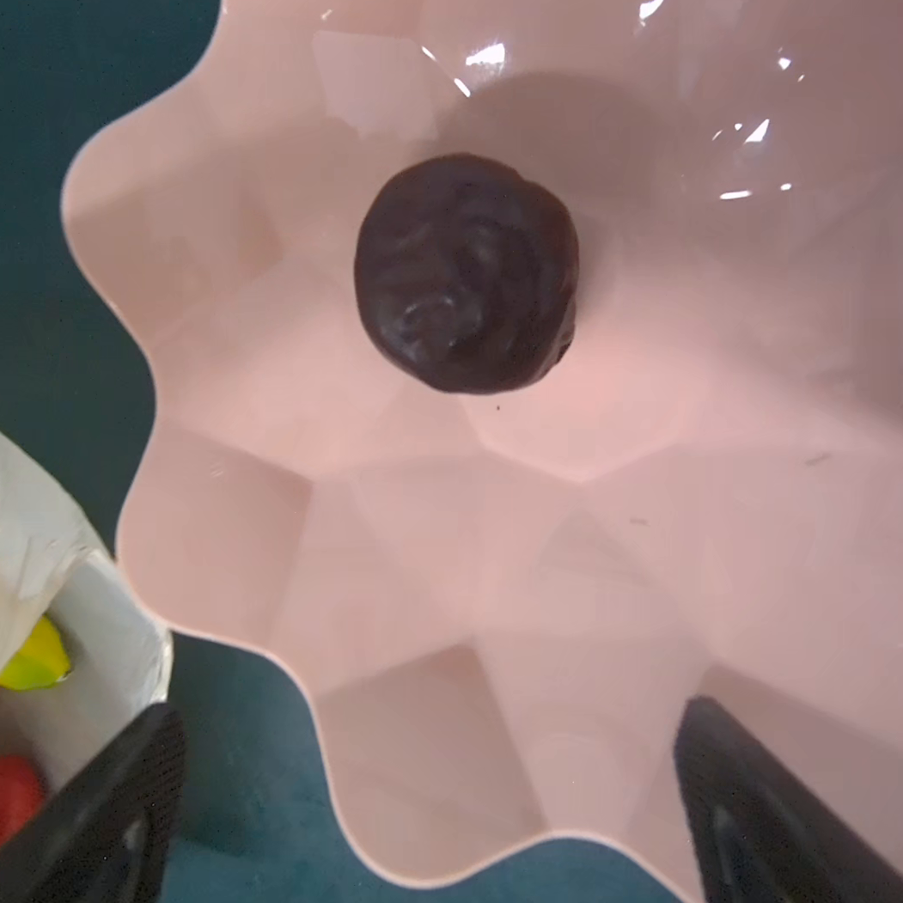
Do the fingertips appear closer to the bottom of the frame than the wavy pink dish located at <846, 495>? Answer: yes
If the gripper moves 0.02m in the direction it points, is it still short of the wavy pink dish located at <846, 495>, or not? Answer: yes
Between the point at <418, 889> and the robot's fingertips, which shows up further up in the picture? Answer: the robot's fingertips
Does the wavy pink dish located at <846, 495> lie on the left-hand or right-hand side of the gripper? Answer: right
